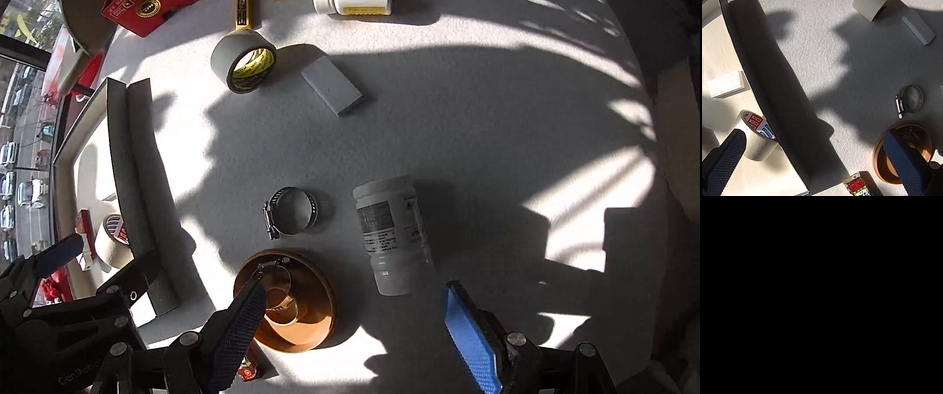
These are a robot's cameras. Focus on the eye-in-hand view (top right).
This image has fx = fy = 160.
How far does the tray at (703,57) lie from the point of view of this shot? The distance between the lens and the tray at (703,57) is 191 mm.
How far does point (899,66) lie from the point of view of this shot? The distance between the lens and point (899,66) is 192 mm.
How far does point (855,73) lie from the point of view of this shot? The distance between the lens and point (855,73) is 193 mm.
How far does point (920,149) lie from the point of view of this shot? The distance between the lens and point (920,149) is 180 mm.
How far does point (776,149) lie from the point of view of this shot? The distance between the lens and point (776,149) is 193 mm.
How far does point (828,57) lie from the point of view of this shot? The distance between the lens and point (828,57) is 194 mm.
